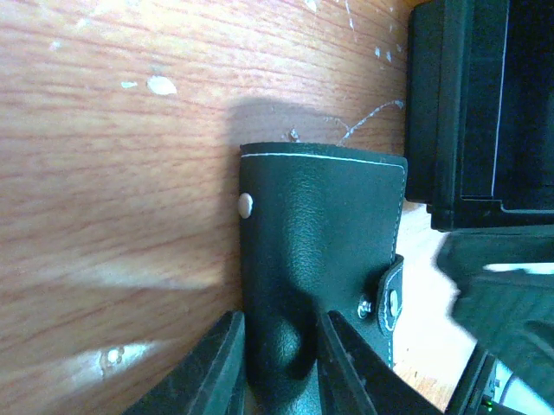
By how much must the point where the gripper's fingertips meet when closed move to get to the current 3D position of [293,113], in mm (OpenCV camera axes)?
(4, -61, 0)

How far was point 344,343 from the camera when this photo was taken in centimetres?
7.2

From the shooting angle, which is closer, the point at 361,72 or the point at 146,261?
the point at 146,261

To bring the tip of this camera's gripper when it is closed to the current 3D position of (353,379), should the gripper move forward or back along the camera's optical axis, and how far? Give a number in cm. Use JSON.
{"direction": "back", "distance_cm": 3.6}

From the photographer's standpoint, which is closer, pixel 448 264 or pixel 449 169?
pixel 448 264

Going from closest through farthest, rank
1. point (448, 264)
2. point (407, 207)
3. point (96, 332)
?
point (96, 332) → point (448, 264) → point (407, 207)

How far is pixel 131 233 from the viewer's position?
63 mm

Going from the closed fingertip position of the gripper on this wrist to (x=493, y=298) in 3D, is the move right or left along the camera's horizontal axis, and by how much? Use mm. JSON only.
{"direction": "right", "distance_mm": 53}

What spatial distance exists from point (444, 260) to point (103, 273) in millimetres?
97

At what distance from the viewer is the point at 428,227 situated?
194mm

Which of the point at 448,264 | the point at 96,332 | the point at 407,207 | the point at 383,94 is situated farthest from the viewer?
the point at 407,207

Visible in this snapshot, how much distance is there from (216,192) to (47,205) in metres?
0.034

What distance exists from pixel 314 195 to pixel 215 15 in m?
0.046

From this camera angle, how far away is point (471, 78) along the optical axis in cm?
14.0

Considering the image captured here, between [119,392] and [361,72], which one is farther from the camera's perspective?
[361,72]

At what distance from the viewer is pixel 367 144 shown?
0.132 m

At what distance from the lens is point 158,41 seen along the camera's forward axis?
0.064 metres

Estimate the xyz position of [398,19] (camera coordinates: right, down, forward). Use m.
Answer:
(0.053, -0.081, 0.143)

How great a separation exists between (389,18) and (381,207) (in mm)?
83

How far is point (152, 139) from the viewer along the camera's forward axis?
6.5 centimetres

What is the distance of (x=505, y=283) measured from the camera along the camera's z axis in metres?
0.081

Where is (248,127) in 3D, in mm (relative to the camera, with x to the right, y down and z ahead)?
(-6, -20, 83)

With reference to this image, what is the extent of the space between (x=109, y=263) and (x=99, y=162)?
18 millimetres

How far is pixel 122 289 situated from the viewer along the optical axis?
6.3cm

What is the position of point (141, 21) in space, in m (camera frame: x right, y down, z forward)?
(-0.024, -0.034, 0.061)

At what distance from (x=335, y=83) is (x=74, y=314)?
3.78 inches

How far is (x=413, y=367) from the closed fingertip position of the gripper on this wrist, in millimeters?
147
